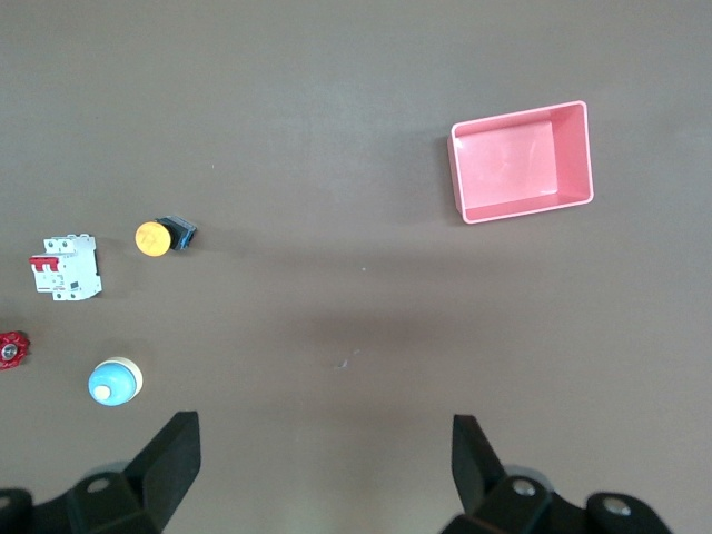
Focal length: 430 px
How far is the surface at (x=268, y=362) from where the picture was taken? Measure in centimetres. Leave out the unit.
59.1
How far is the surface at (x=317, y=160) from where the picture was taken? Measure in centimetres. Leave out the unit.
53.5
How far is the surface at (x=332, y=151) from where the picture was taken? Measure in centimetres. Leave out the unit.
53.3
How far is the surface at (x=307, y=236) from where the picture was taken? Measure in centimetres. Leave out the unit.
55.5
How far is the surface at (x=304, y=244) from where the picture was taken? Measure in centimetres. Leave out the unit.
55.7
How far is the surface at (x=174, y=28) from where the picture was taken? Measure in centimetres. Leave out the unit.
50.7
